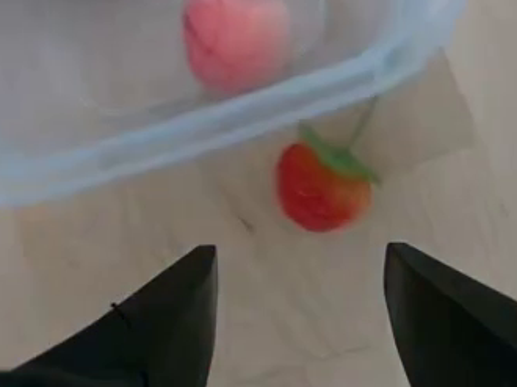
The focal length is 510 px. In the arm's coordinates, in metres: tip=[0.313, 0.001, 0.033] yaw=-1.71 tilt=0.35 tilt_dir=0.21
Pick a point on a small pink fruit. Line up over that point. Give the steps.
Small pink fruit: pixel (237, 21)
Going straight down, the gripper lands at: (304, 237)
Error right in the image ~ -0.016 m
Error up in the image ~ 0.055 m
Image right, in the arm's axes = (cos(yaw), sin(yaw)) = (cos(-1.71), sin(-1.71)) = (-0.139, -0.990)
Image up, in the arm's axes = (-sin(yaw), cos(yaw)) = (0.990, -0.139)
Move = error right * image right + error up * image up = -0.016 * (-0.139, -0.990) + 0.055 * (0.990, -0.139) = (0.057, 0.008) m
Target = tip + move = (0.313, 0.001) + (0.057, 0.008) = (0.370, 0.009) m
Distance to move = sqrt(0.057**2 + 0.008**2) = 0.058 m
Lined up before moving (within 0.02 m)? 0.058 >= 0.02, so no
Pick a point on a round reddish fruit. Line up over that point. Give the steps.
Round reddish fruit: pixel (323, 196)
Going straight down, the gripper lands at: (304, 237)
Error right in the image ~ 0.005 m
Error up in the image ~ 0.013 m
Image right, in the arm's axes = (cos(yaw), sin(yaw)) = (cos(-1.71), sin(-1.71)) = (-0.139, -0.990)
Image up, in the arm's axes = (-sin(yaw), cos(yaw)) = (0.990, -0.139)
Move = error right * image right + error up * image up = 0.005 * (-0.139, -0.990) + 0.013 * (0.990, -0.139) = (0.012, -0.007) m
Target = tip + move = (0.313, 0.001) + (0.012, -0.007) = (0.325, -0.006) m
Distance to move = sqrt(0.012**2 + (-0.007)**2) = 0.014 m
Lined up before moving (within 0.02 m)? 0.014 < 0.02, so yes
